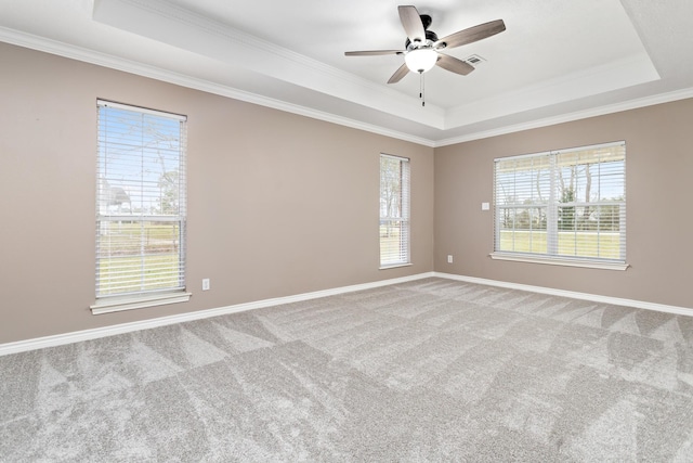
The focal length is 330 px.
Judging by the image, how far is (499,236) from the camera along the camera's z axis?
17.9 feet

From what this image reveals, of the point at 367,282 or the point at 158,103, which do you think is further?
the point at 367,282

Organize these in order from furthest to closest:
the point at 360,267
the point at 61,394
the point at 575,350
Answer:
the point at 360,267 → the point at 575,350 → the point at 61,394

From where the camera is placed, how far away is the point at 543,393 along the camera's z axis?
2041 mm

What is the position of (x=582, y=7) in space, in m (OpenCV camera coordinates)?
(1.93, -1.84, 2.73)

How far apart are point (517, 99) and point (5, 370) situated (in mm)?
5888

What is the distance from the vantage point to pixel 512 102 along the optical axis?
4.58 meters

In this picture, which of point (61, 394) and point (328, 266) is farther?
point (328, 266)

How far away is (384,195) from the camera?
18.0 feet

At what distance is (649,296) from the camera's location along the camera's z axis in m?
4.00

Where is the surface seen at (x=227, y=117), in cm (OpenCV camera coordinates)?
(-134, -128, 376)

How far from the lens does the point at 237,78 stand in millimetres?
3459

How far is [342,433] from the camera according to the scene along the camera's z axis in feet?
5.42

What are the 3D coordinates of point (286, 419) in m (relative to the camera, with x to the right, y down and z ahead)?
(-0.32, 0.99, 1.76)

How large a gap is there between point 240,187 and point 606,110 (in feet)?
15.4

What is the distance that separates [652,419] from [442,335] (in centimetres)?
149

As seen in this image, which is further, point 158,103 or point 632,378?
point 158,103

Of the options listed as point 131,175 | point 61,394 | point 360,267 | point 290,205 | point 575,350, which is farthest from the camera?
point 360,267

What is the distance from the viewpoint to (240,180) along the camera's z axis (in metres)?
3.87

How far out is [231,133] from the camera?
149 inches

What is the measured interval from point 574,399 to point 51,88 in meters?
4.49

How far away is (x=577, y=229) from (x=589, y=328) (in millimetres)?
1874

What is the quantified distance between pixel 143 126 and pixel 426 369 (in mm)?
3394
